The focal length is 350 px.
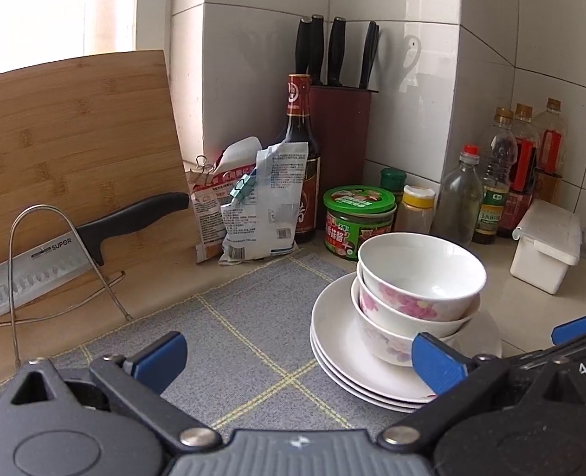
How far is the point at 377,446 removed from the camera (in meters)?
0.051

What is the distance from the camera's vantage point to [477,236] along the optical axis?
0.540 meters

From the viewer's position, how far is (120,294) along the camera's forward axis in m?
0.384

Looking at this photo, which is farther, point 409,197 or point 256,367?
point 409,197

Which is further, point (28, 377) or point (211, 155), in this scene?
point (211, 155)

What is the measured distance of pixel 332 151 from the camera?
19.99 inches

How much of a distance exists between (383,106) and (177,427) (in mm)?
556

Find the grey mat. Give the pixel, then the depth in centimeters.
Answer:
(234, 336), 33.3 centimeters

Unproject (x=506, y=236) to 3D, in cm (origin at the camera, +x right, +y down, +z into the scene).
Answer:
(40.3, -0.6, 56.7)

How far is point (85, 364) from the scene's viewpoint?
277 mm

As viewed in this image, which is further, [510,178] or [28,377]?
[510,178]

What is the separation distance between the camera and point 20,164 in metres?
0.266

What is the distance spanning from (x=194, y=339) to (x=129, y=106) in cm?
26.7

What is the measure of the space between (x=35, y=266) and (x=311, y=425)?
29.5 cm

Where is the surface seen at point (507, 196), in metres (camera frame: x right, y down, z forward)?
(0.385, -0.080, 0.535)

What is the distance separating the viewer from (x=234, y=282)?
0.421 m

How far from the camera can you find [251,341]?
0.328 m

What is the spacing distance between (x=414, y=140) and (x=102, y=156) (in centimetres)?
43.5
